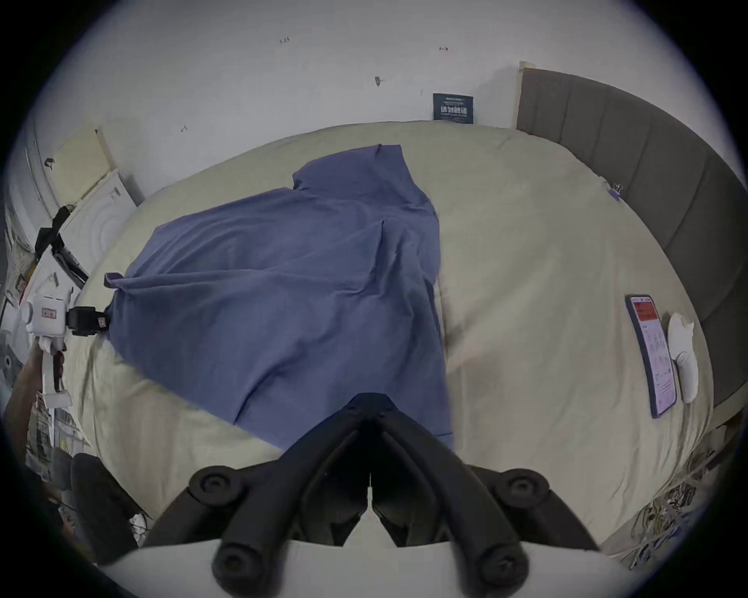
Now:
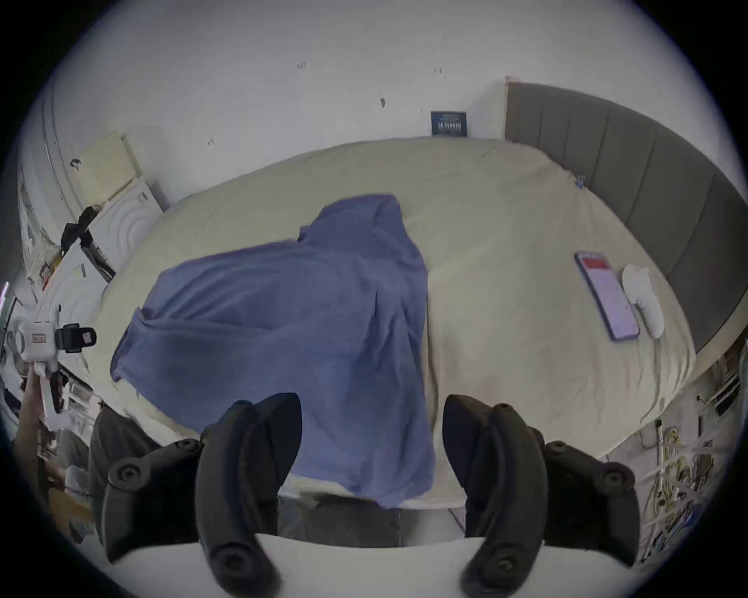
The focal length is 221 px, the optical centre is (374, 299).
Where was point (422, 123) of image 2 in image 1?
[423, 108]
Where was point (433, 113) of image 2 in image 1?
[435, 95]
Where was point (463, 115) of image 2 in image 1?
[469, 99]
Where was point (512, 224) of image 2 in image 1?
[560, 252]
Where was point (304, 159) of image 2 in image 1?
[284, 146]
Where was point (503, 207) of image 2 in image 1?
[545, 223]
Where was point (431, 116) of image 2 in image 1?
[434, 98]
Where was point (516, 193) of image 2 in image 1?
[554, 202]
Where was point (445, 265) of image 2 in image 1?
[475, 330]
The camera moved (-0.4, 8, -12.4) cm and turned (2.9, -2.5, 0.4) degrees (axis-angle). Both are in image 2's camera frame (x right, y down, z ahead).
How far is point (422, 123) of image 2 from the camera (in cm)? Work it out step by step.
In image 1: (423, 108)
Lens distortion: too large to triangulate
Depth ≈ 83.0 cm
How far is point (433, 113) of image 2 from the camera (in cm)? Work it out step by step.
In image 1: (435, 95)
Lens distortion: too large to triangulate
Depth ≈ 78.4 cm
